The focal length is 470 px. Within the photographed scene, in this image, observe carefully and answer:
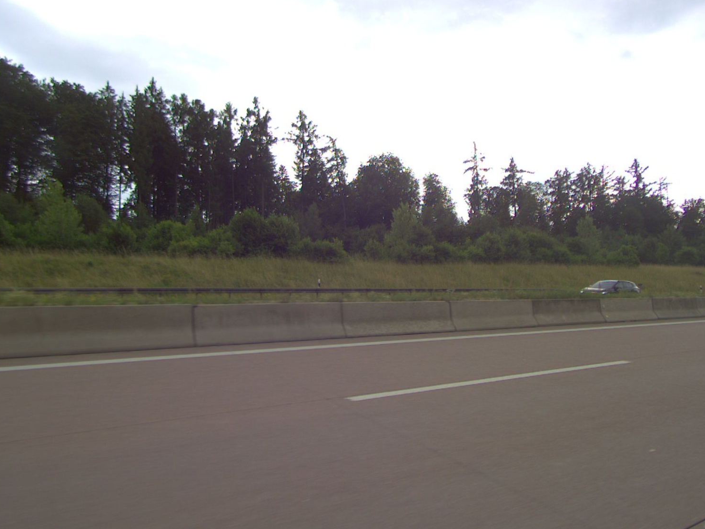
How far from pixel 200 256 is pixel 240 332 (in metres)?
27.6

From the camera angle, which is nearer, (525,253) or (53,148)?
(525,253)

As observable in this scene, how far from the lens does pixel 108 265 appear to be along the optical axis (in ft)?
99.8

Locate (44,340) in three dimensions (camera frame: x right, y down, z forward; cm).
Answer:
(-526, 125, 776)

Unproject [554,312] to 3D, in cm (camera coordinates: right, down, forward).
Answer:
(657, 151, 1555)

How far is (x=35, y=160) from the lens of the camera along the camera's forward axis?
71.8 m

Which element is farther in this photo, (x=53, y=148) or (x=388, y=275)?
(x=53, y=148)

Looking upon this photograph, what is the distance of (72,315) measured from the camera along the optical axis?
26.6 ft

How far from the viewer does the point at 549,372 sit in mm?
7235

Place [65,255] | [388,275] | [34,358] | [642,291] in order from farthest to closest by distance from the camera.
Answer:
[388,275]
[65,255]
[642,291]
[34,358]

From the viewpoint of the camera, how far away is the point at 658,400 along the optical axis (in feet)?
19.1

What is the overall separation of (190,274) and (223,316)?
23.9 m

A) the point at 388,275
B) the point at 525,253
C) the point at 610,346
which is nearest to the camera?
the point at 610,346

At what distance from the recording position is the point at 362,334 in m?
10.9

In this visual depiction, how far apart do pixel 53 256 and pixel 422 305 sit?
27477mm

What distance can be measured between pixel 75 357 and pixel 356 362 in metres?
4.57

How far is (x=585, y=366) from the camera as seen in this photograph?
307 inches

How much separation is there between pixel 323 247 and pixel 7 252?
23.9m

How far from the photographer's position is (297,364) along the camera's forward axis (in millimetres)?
7293

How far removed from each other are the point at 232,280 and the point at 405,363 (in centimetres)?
2698

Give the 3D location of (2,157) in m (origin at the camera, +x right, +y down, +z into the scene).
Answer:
(-53.14, -15.52, 69.18)

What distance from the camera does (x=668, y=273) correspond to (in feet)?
220
